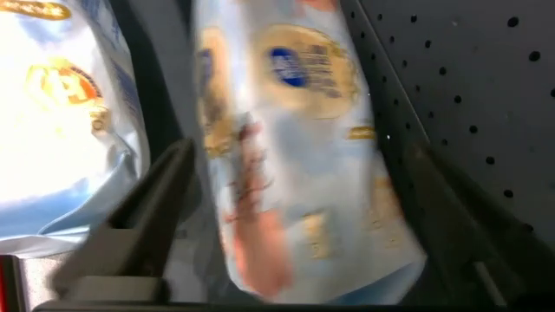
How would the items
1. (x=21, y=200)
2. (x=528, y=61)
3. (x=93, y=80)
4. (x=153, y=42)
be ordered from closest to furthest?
(x=21, y=200)
(x=93, y=80)
(x=528, y=61)
(x=153, y=42)

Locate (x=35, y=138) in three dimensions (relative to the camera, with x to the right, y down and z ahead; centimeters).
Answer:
(-7.7, -0.6, 9.3)

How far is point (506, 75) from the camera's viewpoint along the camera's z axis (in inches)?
7.85

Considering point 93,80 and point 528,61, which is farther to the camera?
point 528,61

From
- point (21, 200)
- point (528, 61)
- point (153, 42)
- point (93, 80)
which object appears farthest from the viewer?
point (153, 42)

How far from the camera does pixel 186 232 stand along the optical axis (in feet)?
0.63

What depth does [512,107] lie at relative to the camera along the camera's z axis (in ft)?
0.65

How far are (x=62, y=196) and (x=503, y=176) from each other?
0.860 feet

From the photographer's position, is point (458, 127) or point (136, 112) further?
point (458, 127)

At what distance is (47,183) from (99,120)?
26mm

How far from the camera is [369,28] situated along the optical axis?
0.938 ft

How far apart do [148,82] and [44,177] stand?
0.16 m

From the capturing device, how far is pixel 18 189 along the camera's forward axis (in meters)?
0.09

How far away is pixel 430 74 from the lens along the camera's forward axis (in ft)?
0.80

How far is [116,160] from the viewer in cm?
10.4

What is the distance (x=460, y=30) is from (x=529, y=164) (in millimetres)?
110

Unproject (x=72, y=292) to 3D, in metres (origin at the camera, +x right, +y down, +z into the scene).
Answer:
(-0.045, 0.031, 0.065)

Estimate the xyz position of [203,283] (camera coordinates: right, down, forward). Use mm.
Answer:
(-46, 84, 188)

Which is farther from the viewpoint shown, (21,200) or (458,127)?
(458,127)

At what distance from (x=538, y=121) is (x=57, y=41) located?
0.27 metres

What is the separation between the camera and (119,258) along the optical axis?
0.07 metres

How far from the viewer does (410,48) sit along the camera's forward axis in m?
0.26

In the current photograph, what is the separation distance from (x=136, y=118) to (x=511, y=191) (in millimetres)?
250
